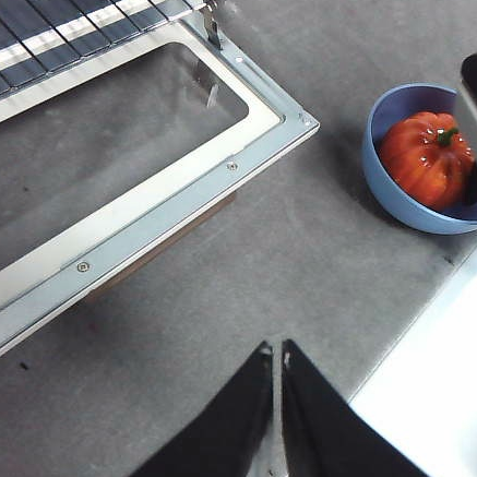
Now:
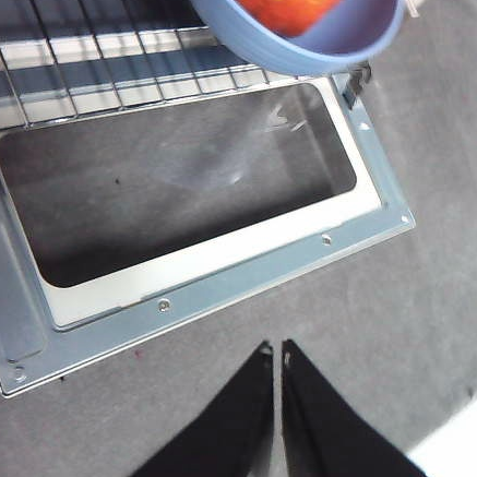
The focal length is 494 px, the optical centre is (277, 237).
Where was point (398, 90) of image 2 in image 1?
[279, 25]
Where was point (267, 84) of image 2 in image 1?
[130, 55]
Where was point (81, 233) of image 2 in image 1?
[3, 241]
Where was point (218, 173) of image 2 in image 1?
[120, 150]
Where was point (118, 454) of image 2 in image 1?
[99, 419]
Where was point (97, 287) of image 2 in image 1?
[14, 270]
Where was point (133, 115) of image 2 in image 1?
[24, 128]
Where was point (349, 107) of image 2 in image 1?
[219, 48]
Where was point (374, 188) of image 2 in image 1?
[268, 107]
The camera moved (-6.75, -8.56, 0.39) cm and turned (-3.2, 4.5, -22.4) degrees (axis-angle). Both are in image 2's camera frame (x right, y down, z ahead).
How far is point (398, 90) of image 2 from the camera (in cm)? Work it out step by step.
Same point in image 1: (279, 25)
Lens distortion: small
Corrected for the turn = (279, 25) rotated by (3.2, -4.5, 22.4) degrees = (329, 3)
Disparity in y = 3 - 90 = -87 px
Pixels from centre = 3 - 237 = -234 px
Depth = (focal length · move down - pixels from centre · move ahead) / disparity = (494 · (-8.56) - (-234) · 0.39) / (-87) = (-4228.64 - (-91.26)) / (-87) = -4137.38 / (-87) = 47.6 cm
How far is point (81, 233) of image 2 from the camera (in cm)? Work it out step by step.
Same point in image 1: (3, 241)
Lens distortion: small
Corrected for the turn = (3, 241) rotated by (3.2, -4.5, 22.4) degrees = (-25, 95)
Disparity in y = 95 - 233 = -138 px
Pixels from centre = 95 - 237 = -142 px
Depth = (focal length · move down - pixels from centre · move ahead) / disparity = (494 · (-8.56) - (-142) · 0.39) / (-138) = (-4228.64 - (-55.38)) / (-138) = -4173.26 / (-138) = 30.2 cm
